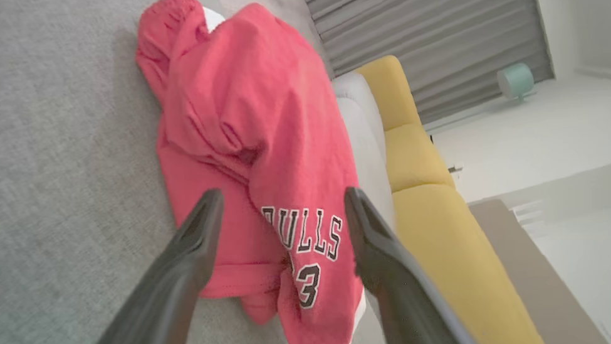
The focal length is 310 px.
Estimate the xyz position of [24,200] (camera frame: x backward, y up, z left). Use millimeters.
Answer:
(-114, -12, 115)

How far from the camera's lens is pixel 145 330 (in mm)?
58

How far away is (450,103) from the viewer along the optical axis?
3482mm

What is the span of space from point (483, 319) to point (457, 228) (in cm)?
46.8

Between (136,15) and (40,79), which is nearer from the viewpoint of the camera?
(40,79)

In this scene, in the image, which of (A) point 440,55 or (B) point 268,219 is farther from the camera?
(A) point 440,55

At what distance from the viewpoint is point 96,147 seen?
0.150 m

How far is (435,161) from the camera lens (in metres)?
1.909

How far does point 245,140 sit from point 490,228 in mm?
1843

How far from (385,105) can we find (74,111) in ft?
9.082

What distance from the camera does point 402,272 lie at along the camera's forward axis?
0.239 ft

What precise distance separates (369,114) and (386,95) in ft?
3.039

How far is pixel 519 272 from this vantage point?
1.335 metres

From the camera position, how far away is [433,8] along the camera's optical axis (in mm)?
3158

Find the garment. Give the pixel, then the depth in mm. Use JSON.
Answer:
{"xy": [257, 140], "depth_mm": 140}

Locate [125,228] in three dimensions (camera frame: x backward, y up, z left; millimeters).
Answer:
(-150, -29, 93)

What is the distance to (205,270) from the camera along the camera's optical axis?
0.267ft

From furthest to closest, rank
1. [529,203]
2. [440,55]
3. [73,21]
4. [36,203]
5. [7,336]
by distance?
1. [440,55]
2. [529,203]
3. [73,21]
4. [36,203]
5. [7,336]
